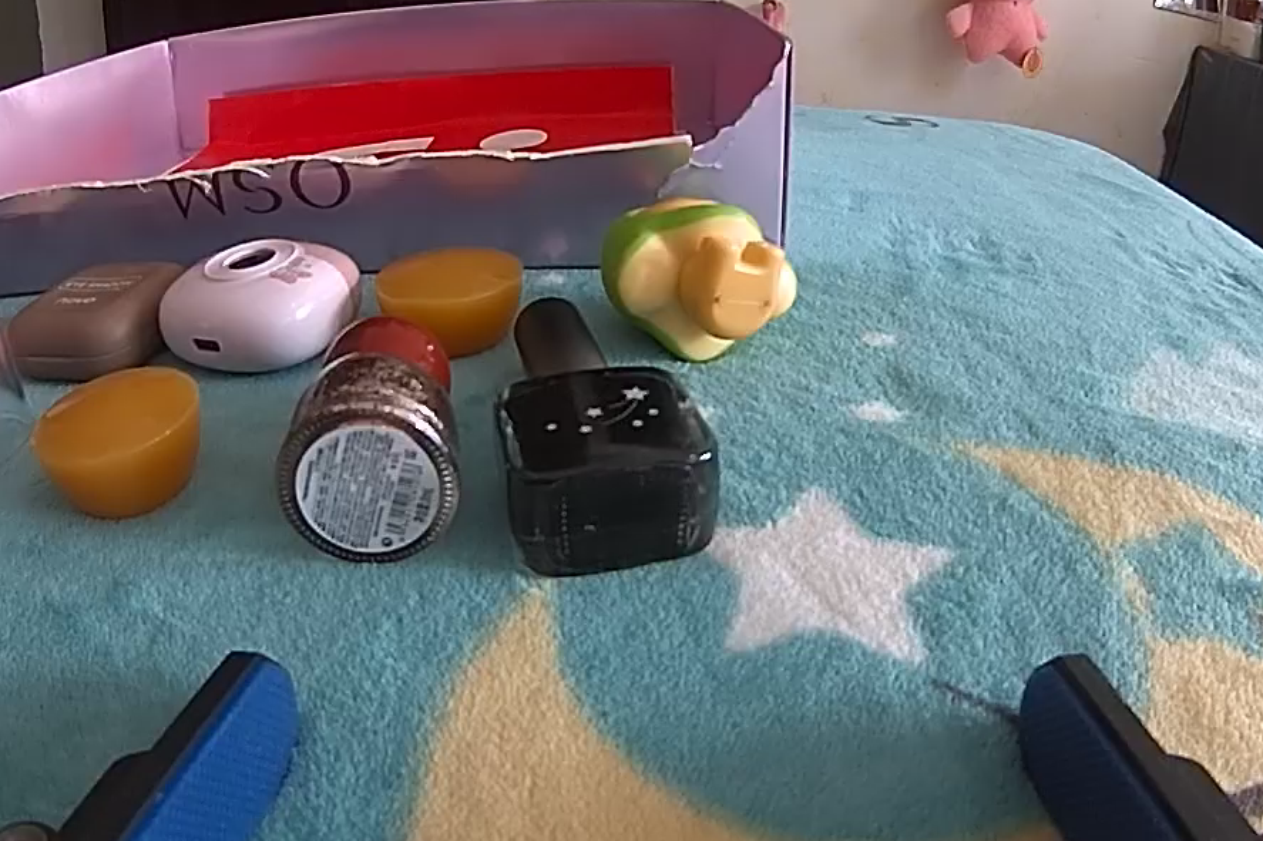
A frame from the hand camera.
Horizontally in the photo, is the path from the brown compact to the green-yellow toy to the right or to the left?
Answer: right
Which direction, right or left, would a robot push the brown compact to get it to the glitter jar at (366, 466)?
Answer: right
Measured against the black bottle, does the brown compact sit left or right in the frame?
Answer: left
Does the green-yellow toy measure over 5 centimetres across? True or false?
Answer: false
